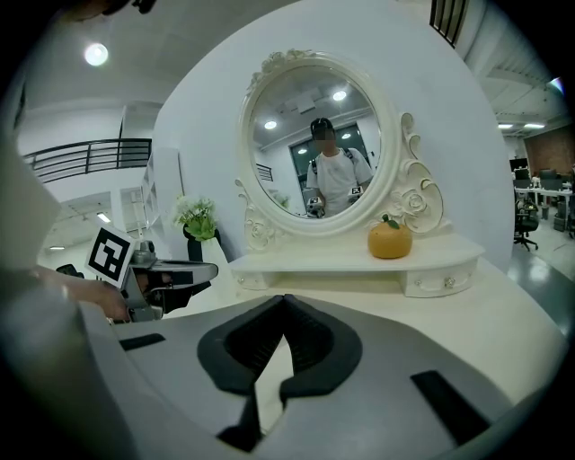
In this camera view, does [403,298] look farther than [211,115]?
No

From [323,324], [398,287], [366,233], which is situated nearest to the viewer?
[323,324]

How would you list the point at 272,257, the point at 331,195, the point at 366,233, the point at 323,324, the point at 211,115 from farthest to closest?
the point at 211,115 → the point at 272,257 → the point at 331,195 → the point at 366,233 → the point at 323,324

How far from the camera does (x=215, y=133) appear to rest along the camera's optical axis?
0.700 m

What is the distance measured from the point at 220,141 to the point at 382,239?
0.915m

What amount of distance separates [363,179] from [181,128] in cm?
165.2

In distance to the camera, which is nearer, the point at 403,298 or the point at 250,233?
the point at 403,298

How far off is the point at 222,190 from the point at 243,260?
474 millimetres

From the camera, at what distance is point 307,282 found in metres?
0.412

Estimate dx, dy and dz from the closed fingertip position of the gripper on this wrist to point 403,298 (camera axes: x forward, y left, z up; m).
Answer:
(0.113, -0.259, -0.101)

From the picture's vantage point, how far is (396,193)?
0.912 feet

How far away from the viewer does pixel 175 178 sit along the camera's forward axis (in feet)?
3.292

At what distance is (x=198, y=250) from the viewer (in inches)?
33.69

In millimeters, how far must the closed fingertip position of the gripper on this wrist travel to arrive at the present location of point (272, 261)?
319

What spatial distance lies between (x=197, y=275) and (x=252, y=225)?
0.372 metres

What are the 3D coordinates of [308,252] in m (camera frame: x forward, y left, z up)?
(0.422, -0.068, -0.079)

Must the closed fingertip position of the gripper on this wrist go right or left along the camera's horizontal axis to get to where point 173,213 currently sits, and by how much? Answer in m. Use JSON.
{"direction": "left", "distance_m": 0.284}

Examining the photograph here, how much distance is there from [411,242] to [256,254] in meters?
0.509

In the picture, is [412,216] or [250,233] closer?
[412,216]

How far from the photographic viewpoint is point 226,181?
2.329ft

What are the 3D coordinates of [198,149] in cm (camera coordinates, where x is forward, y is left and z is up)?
(83.0, 66.9, 58.9)

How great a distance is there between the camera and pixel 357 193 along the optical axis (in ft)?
1.115

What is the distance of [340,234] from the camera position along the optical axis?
1.219 ft

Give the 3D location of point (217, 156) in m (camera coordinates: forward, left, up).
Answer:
(0.718, 0.421, 0.432)

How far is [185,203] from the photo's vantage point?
0.955 feet

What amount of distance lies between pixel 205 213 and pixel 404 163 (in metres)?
0.536

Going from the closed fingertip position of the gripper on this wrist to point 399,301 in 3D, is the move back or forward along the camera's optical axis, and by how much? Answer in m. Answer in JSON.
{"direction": "forward", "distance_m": 0.113}
